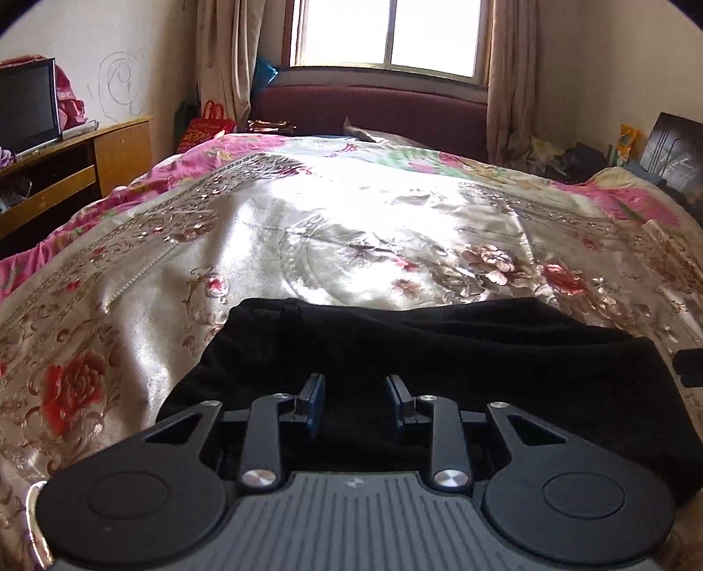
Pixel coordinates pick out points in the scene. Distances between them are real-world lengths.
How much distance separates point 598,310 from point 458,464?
0.439 meters

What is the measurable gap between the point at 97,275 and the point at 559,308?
1.901ft

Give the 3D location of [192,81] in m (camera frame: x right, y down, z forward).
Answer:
(-1.223, -1.701, 1.843)

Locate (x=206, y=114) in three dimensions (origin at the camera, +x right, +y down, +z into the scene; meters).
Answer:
(-1.011, -1.309, 1.813)

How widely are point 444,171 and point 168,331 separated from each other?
87.9 centimetres

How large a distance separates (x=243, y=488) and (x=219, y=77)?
2403mm

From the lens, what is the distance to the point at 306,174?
0.629 meters

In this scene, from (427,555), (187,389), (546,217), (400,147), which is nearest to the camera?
(427,555)

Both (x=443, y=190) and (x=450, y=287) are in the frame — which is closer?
(x=450, y=287)

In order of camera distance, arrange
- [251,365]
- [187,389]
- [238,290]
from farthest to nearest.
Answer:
[238,290], [251,365], [187,389]

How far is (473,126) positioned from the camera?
5.991 ft

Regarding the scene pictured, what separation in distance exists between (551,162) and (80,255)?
2.243m

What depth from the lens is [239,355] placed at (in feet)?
0.668

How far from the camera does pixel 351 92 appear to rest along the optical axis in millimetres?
1806

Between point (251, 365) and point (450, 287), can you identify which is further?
point (450, 287)

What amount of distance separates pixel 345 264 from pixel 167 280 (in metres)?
0.198

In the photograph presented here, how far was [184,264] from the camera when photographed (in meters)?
0.330

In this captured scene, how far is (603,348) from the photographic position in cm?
21.7

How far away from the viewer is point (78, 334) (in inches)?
9.80

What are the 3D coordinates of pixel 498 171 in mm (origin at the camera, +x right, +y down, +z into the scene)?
(534, -491, 1046)

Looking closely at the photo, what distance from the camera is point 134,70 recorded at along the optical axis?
49.12 inches

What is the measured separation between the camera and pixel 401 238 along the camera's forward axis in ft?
1.453

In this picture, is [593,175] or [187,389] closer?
[187,389]
